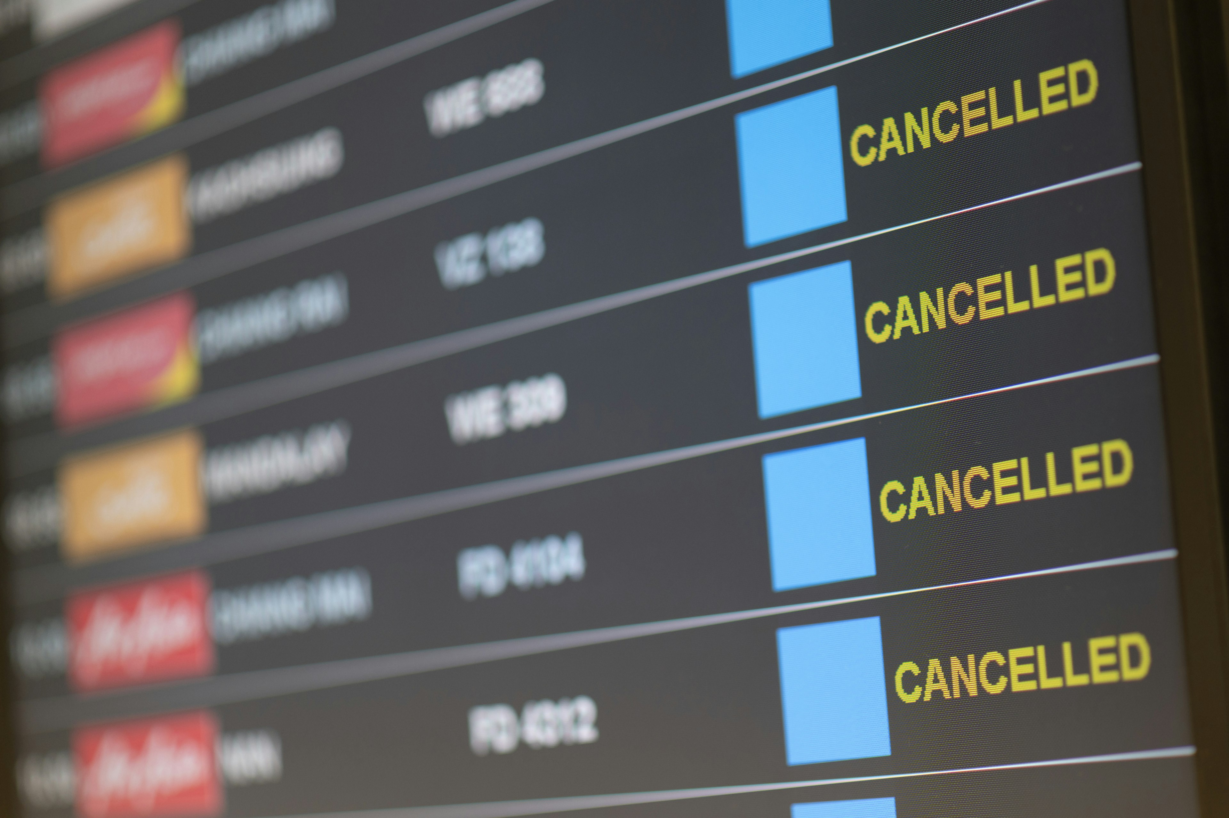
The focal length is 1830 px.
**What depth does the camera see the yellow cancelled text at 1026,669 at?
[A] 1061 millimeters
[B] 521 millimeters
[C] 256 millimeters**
B

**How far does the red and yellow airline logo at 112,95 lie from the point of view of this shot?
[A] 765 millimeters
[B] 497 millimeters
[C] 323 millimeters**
A

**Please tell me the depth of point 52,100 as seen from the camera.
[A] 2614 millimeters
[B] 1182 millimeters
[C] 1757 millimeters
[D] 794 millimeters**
D

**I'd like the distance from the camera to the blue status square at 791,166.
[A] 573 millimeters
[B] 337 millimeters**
A

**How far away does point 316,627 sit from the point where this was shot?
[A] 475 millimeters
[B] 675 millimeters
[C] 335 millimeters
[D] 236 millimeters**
B

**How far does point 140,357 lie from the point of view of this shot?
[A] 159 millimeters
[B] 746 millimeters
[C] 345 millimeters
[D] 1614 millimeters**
B

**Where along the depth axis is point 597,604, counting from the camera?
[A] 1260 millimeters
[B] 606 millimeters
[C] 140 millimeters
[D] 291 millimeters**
B

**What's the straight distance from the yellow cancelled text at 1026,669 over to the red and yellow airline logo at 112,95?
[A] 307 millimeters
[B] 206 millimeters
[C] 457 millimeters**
C

